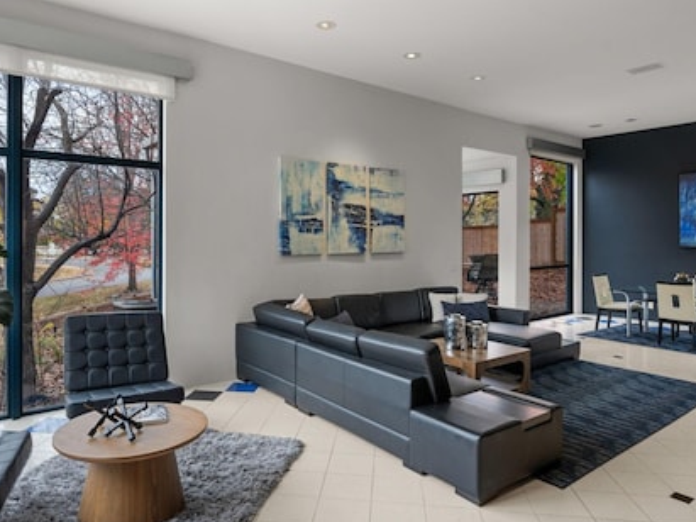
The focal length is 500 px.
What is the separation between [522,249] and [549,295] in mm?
1469

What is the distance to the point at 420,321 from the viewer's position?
242 inches

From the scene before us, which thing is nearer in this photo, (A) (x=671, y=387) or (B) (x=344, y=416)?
(B) (x=344, y=416)

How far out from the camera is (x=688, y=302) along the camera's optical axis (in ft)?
21.5

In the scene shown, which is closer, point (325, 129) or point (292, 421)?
point (292, 421)

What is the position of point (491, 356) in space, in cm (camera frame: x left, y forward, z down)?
(-124, 446, 82)

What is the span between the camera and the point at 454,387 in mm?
3590

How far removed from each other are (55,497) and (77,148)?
8.79 feet

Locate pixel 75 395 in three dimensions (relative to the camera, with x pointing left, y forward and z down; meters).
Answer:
(1.86, 3.37, 0.91)

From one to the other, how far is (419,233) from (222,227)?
2.88 meters

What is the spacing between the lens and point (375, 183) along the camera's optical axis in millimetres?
6092

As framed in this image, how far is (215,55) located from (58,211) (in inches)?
80.8

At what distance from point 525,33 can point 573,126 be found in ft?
14.7

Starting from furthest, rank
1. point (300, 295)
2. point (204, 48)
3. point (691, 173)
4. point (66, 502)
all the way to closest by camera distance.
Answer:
point (691, 173), point (300, 295), point (204, 48), point (66, 502)

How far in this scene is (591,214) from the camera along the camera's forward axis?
30.2ft

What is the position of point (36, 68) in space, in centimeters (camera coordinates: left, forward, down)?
(241, 362, -149)

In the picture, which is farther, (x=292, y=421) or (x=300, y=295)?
(x=300, y=295)

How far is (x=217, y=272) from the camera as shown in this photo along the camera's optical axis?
478 centimetres

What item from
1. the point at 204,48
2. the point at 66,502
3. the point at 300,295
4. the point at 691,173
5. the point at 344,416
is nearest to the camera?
the point at 66,502

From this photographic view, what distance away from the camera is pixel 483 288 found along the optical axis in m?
8.77

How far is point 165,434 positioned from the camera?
2599 mm

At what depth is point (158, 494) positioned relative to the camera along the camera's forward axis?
2580 millimetres

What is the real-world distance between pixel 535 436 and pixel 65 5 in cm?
468
